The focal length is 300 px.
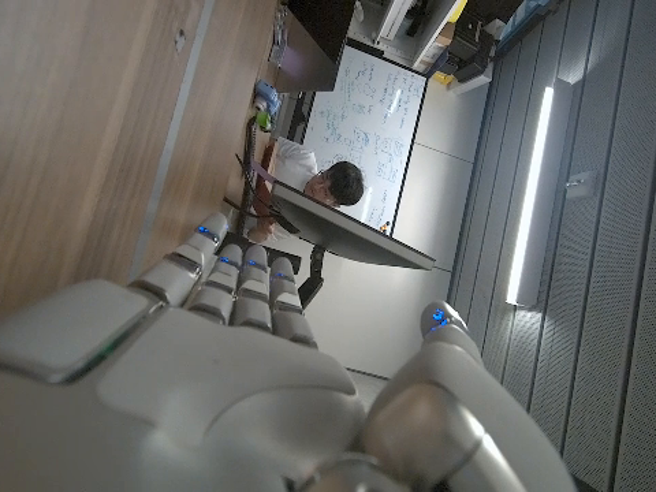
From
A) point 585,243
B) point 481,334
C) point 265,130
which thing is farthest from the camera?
point 481,334

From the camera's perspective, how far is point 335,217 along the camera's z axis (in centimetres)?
61.5

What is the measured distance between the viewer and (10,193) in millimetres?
118

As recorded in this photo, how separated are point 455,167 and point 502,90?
0.646 metres

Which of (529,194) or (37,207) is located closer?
(37,207)

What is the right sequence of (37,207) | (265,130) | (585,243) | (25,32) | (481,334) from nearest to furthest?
(25,32) → (37,207) → (265,130) → (585,243) → (481,334)

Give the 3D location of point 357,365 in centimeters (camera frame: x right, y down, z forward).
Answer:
(22.3, 86.8, 236.5)

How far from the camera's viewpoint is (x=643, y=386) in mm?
1193

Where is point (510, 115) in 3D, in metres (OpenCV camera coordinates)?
(1.370, -0.909, 2.375)

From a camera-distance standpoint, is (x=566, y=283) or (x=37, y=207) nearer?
(x=37, y=207)

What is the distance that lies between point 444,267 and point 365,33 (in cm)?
176.8

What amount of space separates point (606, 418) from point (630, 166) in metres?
1.045

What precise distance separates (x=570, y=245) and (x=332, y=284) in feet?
4.801

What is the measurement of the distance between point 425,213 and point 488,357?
1.085 metres

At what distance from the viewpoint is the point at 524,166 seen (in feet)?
6.883

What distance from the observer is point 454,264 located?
8.227 feet

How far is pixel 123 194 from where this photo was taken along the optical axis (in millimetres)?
202

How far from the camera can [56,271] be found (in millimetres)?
155

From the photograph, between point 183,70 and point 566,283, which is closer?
point 183,70

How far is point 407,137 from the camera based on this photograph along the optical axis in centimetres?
222.8

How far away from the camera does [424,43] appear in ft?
7.121

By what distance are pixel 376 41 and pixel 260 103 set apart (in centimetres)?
190.8

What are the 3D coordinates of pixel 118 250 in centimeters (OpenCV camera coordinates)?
(-15.2, 0.3, 21.2)
